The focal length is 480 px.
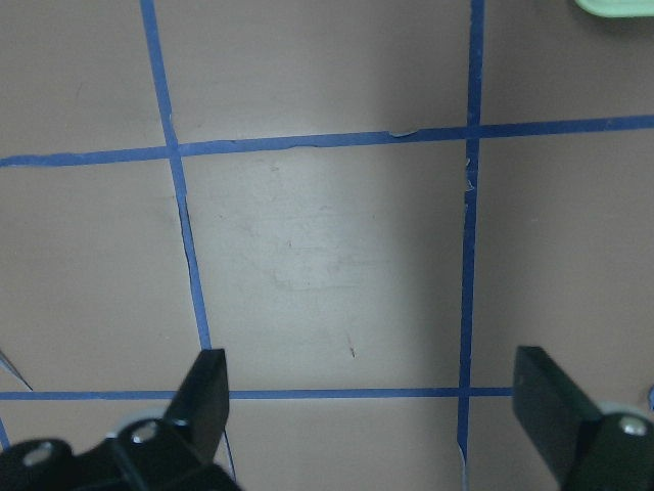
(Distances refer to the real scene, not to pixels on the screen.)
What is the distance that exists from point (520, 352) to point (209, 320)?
1.135 ft

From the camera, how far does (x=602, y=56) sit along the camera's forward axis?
1.136 ft

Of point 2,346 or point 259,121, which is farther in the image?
point 2,346

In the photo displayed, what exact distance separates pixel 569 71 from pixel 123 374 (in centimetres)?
47.2

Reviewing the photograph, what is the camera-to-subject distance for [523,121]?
364 millimetres

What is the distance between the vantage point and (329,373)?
0.45m

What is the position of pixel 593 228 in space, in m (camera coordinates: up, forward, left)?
(0.012, 0.388, -0.210)

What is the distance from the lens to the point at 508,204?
386 mm

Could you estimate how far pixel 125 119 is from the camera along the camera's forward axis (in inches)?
15.14

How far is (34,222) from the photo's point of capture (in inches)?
16.53

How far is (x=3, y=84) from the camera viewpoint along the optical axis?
1.252ft

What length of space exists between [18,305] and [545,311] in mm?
482

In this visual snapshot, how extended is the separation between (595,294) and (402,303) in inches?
6.44

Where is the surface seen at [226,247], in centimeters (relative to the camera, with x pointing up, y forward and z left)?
(-0.3, 41.4, 9.4)

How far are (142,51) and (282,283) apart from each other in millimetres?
216

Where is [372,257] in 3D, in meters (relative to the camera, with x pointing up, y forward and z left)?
(-0.011, 0.408, -0.032)

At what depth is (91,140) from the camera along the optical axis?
0.39 meters

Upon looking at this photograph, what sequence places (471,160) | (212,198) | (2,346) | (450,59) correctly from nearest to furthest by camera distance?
(450,59), (471,160), (212,198), (2,346)

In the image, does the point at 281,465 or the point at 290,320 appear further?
the point at 281,465

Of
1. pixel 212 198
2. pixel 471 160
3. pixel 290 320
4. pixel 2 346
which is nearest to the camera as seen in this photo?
pixel 471 160

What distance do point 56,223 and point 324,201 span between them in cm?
23.7

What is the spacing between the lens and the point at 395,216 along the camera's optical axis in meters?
0.40

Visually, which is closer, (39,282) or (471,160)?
(471,160)
